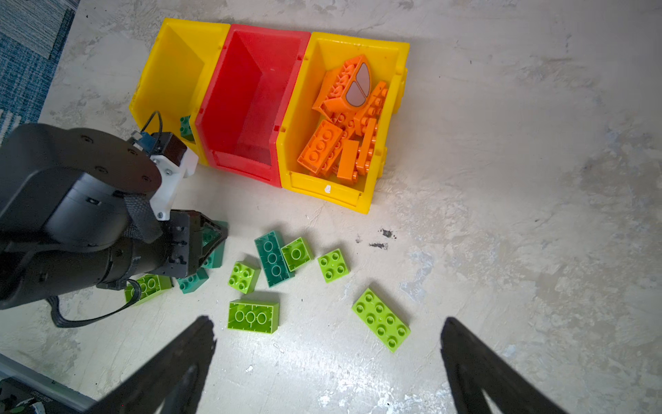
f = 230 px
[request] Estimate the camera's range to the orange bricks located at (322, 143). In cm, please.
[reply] 30.9
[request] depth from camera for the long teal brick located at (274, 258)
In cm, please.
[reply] 31.6
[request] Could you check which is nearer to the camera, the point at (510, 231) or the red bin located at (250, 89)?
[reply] point at (510, 231)
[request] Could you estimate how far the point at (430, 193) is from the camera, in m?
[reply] 0.302
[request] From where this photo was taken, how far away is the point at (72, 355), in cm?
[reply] 38.0
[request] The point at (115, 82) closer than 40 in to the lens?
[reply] Yes.
